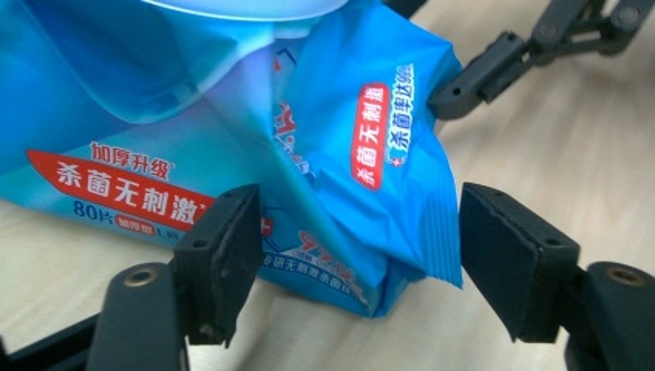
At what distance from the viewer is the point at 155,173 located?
0.312 ft

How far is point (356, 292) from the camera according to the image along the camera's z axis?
9.1cm

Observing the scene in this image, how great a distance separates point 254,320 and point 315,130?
71 millimetres

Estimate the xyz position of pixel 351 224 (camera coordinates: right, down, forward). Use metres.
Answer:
(0.006, 0.010, 0.083)

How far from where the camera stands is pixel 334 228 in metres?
0.08

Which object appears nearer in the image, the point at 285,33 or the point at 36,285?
the point at 285,33

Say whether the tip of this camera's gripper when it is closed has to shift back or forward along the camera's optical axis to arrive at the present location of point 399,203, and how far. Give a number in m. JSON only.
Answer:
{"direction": "back", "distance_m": 0.028}

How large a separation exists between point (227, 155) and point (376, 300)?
5.7 centimetres

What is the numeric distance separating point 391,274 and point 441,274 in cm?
1.2

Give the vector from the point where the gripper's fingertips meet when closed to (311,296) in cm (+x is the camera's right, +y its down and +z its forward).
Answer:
(-1.6, 3.3, 0.9)

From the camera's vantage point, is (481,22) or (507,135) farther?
(481,22)

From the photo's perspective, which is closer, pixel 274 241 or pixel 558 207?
pixel 274 241

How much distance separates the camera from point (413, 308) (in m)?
0.13

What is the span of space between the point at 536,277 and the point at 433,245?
0.082 feet

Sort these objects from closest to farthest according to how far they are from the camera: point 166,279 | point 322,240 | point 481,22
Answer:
point 166,279
point 322,240
point 481,22

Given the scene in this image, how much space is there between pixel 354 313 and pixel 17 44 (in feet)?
0.45

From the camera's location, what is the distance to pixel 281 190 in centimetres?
8.8

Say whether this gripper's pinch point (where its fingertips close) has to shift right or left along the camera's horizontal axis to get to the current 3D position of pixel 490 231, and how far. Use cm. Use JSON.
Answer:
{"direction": "right", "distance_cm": 2.9}

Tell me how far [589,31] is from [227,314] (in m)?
0.17

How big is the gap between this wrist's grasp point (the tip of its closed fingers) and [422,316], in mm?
52

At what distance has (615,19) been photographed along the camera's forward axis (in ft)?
0.41

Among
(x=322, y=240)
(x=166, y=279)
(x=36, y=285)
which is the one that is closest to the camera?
(x=166, y=279)

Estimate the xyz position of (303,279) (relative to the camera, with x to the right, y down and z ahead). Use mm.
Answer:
(-7, 27, 97)

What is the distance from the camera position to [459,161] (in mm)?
168

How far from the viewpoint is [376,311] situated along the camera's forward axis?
0.12 m

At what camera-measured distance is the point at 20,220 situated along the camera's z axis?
12.7 cm

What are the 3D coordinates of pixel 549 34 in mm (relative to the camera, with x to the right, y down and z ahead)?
(86, -59, 130)
